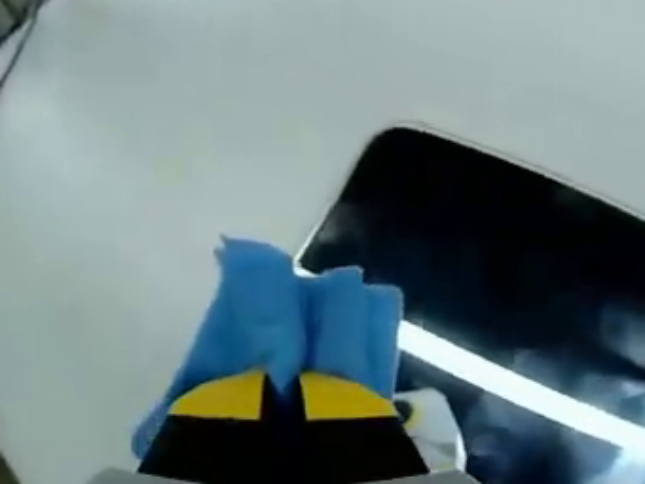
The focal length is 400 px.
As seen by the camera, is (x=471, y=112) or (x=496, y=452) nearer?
(x=496, y=452)

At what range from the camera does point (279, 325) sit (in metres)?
0.116

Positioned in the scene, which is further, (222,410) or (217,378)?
(217,378)

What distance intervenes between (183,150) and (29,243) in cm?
11.2

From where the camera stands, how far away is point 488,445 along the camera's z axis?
111mm

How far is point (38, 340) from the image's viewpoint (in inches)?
6.33

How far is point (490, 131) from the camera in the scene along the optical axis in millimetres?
165

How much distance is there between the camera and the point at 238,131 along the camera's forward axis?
0.192 m

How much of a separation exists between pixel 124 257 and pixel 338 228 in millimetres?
102

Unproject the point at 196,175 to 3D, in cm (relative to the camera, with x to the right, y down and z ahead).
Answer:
(-6.1, -3.2, 18.5)

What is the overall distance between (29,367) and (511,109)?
0.876ft

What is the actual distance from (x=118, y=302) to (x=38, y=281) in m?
0.062

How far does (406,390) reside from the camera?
0.411 feet

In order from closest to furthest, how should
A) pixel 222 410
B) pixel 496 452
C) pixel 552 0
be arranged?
pixel 222 410 → pixel 496 452 → pixel 552 0

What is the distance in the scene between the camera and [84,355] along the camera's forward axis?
0.154 m

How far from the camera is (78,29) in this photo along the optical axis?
0.304m

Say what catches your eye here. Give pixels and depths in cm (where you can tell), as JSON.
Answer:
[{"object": "dark rectangular mirror", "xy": [564, 319]}, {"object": "white round table", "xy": [260, 16], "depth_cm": 23.5}, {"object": "blue cleaning cloth", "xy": [289, 319], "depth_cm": 11.7}]

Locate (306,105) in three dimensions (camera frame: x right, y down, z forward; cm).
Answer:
(-0.7, -6.8, 19.1)
